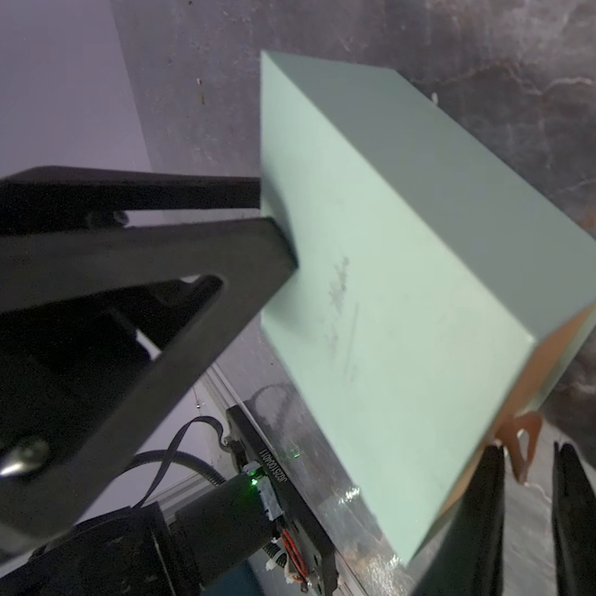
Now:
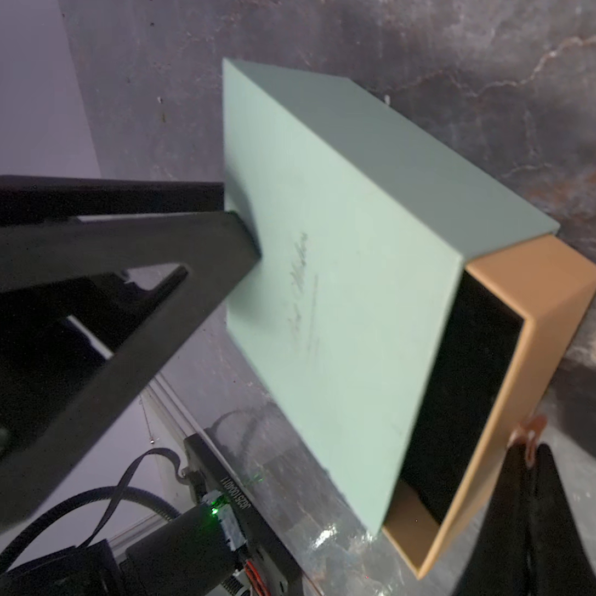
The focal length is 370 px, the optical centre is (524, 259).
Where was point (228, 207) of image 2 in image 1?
[264, 211]
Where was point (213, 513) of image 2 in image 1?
[253, 484]
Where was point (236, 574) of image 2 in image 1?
[274, 541]
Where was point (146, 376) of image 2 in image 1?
[183, 388]
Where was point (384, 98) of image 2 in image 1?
[432, 96]
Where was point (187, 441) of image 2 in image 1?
[229, 411]
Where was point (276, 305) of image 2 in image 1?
[313, 317]
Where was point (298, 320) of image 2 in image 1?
[336, 337]
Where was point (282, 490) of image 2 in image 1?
[316, 472]
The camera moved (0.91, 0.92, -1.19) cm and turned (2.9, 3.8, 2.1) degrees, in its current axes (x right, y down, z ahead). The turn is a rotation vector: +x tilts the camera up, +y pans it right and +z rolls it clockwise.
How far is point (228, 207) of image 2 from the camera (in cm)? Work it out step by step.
In image 1: (264, 211)
Lens distortion: small
With the camera's turn undone = (264, 211) rotated by (-2.9, -3.8, -2.1) degrees = (226, 238)
Shift in y = 238 - 207 = 31 px
Pixels from centre = 238 - 259 = -21 px
Depth = (focal length * move down - pixels from centre * move ahead) / shift = (370 * 0.92 - (-21) * (-1.19)) / 31 = (340.4 - 24.99) / 31 = 315.41 / 31 = 10.2 cm
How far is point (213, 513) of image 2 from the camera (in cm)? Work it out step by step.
In image 1: (253, 484)
Lens distortion: small, but non-square pixels can throw off triangulation
Depth ~ 30.3 cm
